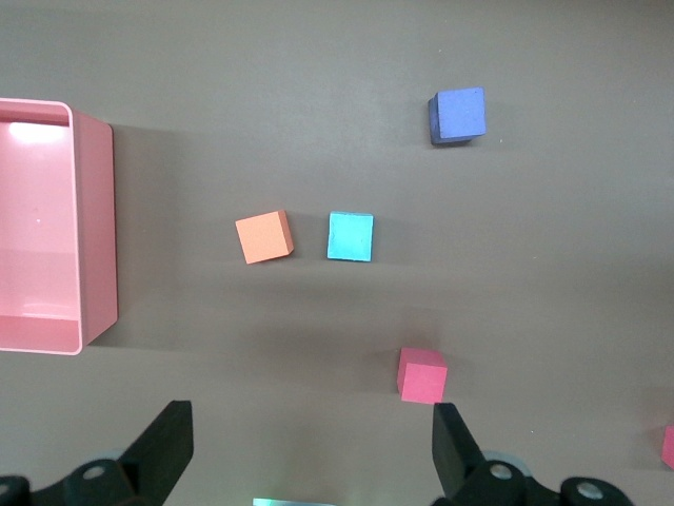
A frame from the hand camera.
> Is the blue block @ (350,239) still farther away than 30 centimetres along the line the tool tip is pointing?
yes
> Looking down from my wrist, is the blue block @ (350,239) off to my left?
no
